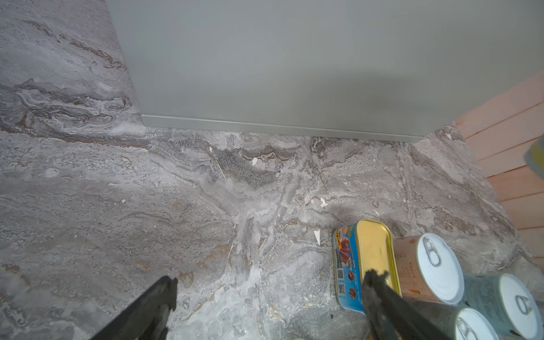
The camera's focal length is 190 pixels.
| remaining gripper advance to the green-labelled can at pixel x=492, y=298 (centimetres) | 9.7 |
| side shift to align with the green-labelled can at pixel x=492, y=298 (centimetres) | 30.9 to the right |
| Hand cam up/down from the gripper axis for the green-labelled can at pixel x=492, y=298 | down |
